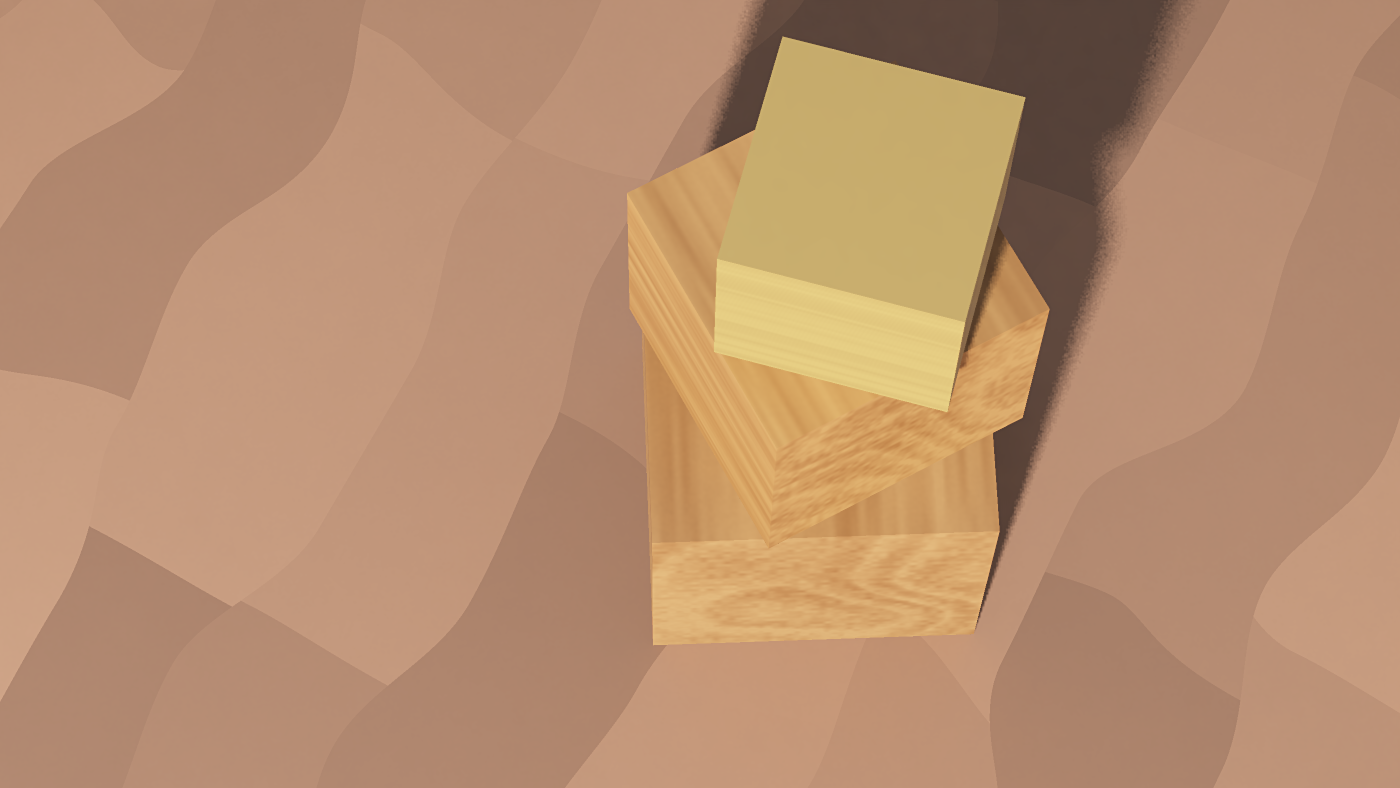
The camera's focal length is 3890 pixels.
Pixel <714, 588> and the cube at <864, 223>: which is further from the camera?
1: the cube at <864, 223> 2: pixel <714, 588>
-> 2
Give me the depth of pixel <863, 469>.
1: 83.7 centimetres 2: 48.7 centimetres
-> 2
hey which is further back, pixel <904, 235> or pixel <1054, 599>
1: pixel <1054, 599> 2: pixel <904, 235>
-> 1
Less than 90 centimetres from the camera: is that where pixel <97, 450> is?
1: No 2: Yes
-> 2
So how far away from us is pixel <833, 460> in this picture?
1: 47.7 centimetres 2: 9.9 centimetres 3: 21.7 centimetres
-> 1
